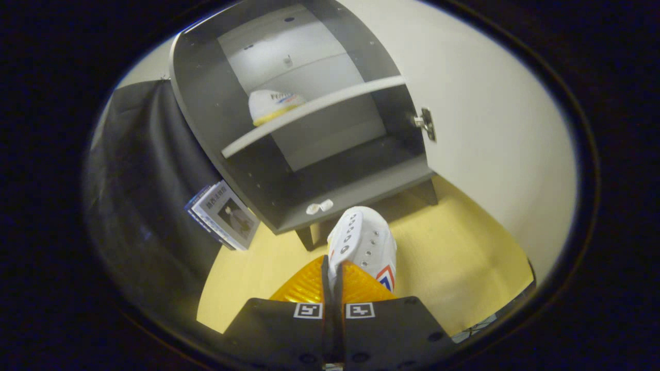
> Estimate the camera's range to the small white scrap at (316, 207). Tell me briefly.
The camera is 33.6 cm from the small white scrap at (316, 207).
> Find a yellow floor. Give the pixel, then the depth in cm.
(454, 268), 22.5 cm
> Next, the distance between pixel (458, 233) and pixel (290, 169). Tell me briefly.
Around 50.9 cm.
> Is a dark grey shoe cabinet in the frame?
Yes
